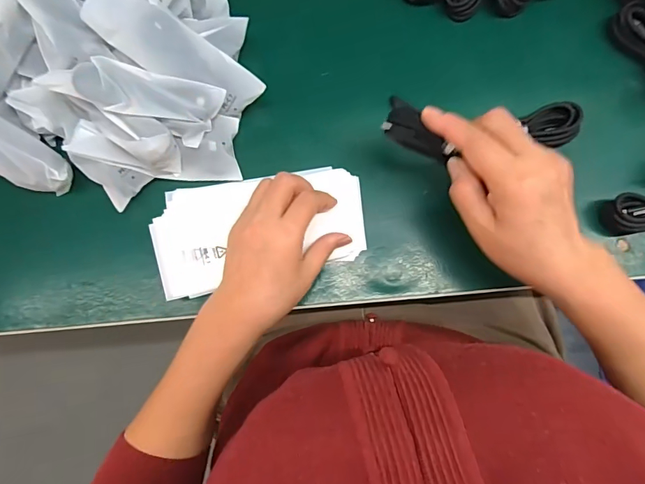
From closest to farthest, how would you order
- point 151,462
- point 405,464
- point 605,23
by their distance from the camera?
point 405,464 → point 151,462 → point 605,23

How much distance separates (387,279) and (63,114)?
33.2cm

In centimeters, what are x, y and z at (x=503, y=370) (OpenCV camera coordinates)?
(9.8, 7.1, 23.6)

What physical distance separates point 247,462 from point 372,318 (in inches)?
7.77

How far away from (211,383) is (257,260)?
0.102 metres

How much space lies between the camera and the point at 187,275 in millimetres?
364

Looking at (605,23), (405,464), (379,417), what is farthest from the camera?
(605,23)

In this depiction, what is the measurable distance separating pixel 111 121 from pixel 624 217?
1.451 feet

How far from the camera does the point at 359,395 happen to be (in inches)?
9.06

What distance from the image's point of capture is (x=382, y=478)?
0.638 ft

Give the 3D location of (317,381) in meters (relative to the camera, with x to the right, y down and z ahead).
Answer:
(-0.004, 0.083, 0.245)

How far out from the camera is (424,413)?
0.725 ft

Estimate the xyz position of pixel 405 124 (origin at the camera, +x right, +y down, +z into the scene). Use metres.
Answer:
(0.061, -0.088, 0.323)

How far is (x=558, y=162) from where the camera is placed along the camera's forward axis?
28.8cm

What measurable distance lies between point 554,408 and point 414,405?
6.7cm

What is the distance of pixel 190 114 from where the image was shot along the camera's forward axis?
1.178 feet

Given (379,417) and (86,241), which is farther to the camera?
(86,241)

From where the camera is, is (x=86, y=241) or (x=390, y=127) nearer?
(x=390, y=127)

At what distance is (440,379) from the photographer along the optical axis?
0.778 ft

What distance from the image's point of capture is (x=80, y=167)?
0.372 meters

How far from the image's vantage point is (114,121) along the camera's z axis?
353mm

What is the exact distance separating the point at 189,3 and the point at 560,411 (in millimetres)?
421
